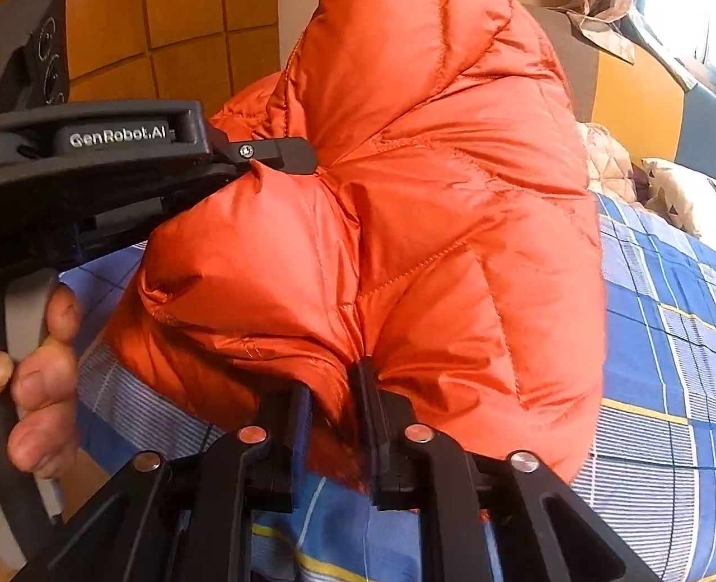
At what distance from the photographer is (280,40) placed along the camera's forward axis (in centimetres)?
129.0

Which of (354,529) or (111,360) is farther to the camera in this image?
(111,360)

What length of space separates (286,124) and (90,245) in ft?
0.339

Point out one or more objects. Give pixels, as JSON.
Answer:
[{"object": "bed", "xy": [700, 358]}, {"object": "orange jacket", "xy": [421, 189]}]

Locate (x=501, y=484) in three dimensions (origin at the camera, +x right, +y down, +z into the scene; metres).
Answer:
(0.034, 0.044, 0.066)

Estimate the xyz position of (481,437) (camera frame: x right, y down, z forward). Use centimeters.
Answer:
(4.0, 4.6, 9.8)

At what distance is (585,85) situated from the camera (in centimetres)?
76.1

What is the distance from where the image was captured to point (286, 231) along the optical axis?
0.367 feet

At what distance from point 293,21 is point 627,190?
149.1 cm

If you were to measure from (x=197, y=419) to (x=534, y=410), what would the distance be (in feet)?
0.631

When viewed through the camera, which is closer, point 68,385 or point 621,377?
point 68,385

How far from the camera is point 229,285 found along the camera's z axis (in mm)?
104

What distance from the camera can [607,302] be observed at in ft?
0.930

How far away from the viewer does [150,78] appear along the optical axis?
795 millimetres

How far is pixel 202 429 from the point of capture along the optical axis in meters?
0.190

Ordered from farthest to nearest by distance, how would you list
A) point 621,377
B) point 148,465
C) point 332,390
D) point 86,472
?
point 621,377 → point 86,472 → point 332,390 → point 148,465

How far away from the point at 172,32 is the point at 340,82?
1.158 meters

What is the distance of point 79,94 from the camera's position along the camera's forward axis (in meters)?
0.594
